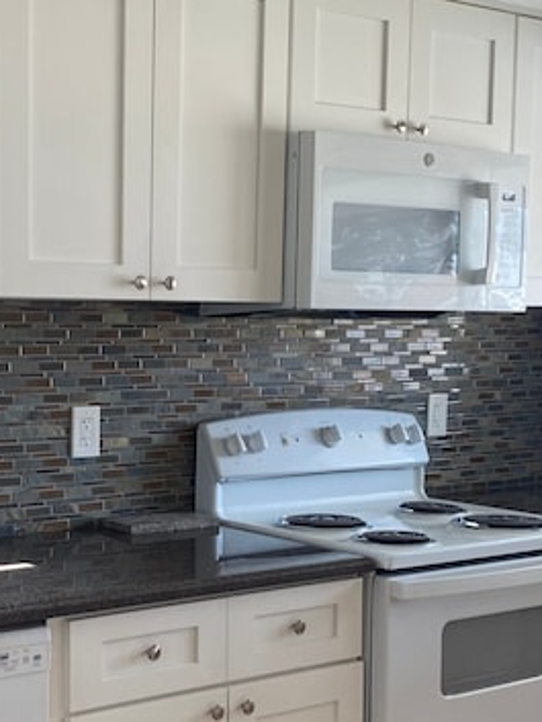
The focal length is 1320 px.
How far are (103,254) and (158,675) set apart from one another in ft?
2.80

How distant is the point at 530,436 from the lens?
4085 mm

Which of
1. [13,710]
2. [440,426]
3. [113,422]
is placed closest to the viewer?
[13,710]

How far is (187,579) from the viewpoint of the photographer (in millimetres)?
2422

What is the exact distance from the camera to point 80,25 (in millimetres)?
2637

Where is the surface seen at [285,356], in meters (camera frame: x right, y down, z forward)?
(0.03, -0.01, 3.37)

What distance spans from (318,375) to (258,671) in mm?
1080

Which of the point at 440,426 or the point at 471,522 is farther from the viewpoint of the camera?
the point at 440,426

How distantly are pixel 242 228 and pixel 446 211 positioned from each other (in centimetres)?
55

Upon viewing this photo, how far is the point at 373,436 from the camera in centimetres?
348

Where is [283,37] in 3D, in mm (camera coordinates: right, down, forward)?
(21, -701, 2969)

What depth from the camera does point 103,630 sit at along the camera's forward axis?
7.54ft

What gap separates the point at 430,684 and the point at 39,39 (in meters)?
1.53

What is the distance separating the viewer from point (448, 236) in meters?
3.20

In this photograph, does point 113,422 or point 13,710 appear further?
point 113,422

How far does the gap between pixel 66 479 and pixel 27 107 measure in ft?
2.77

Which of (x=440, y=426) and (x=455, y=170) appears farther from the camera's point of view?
(x=440, y=426)

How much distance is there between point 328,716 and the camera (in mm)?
2672

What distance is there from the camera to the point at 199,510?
313cm

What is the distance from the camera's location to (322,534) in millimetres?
2955

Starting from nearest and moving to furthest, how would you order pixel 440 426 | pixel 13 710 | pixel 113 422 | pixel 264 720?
pixel 13 710 < pixel 264 720 < pixel 113 422 < pixel 440 426

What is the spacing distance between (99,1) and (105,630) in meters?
1.25

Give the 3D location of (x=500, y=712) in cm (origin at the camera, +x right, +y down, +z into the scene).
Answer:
(50, 78, 294)
